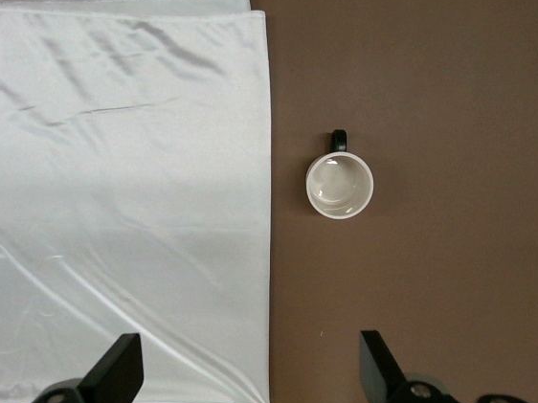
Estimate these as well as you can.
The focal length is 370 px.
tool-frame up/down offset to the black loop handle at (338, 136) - 11.2 cm up
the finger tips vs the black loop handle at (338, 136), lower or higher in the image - lower
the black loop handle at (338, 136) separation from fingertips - 42.8 cm
